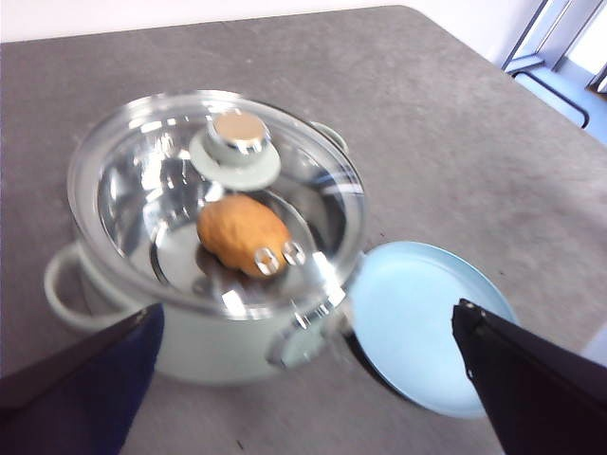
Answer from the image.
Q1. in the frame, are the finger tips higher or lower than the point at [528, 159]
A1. In the frame, the finger tips appear lower than the point at [528, 159].

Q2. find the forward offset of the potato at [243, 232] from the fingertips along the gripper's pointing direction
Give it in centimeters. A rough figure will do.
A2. 24 centimeters or so.

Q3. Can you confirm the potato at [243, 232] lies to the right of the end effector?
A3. no

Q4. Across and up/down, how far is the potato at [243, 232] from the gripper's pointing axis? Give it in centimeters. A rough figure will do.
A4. It's 6 centimeters left and 6 centimeters down in the gripper's frame.

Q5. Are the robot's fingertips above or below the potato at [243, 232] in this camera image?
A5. The robot's fingertips appear below the potato at [243, 232] in the camera image.

